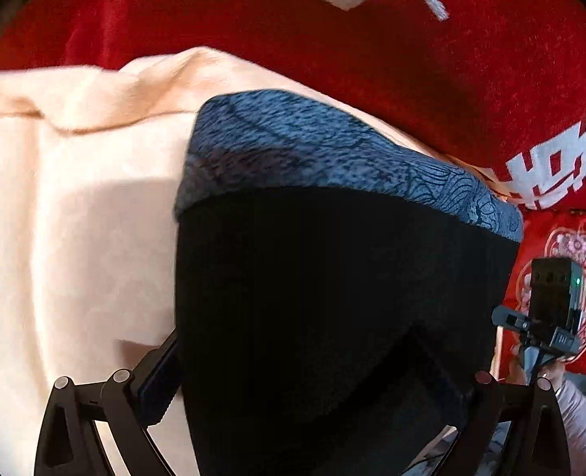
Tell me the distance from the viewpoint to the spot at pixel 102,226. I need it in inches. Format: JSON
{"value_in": 3.9}
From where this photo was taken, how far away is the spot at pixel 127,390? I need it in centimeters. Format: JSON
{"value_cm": 5.6}
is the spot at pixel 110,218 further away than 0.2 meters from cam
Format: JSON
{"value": false}
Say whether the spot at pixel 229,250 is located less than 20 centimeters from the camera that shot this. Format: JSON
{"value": true}
